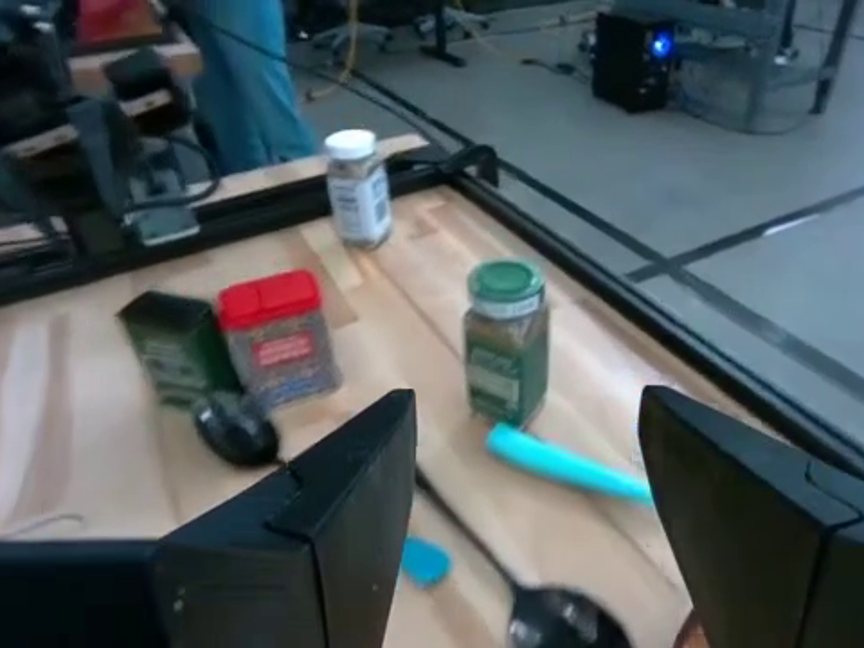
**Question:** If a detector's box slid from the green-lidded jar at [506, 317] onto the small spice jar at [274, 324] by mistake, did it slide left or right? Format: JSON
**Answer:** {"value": "left"}

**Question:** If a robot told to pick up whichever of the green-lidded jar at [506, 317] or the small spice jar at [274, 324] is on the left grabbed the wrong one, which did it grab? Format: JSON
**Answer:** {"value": "the green-lidded jar"}

